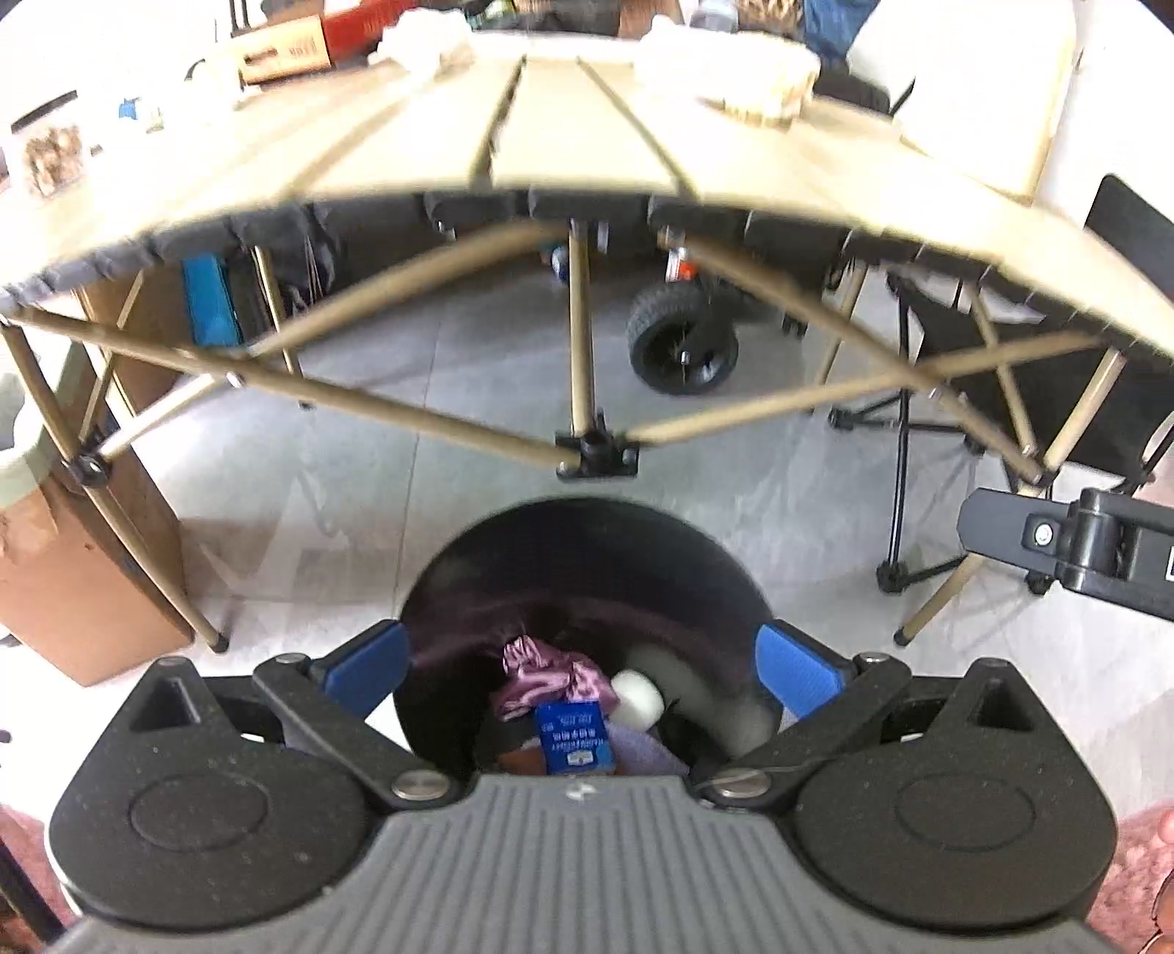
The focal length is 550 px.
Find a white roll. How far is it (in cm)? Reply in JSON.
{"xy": [637, 698], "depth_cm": 48.0}
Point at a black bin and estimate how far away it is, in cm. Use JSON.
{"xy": [588, 558], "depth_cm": 39.0}
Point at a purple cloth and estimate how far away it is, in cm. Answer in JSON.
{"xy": [547, 676], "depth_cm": 45.8}
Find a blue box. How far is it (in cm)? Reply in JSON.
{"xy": [573, 745], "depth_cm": 41.0}
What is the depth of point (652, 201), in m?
0.134
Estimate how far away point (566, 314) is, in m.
1.006
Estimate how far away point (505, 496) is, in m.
0.708
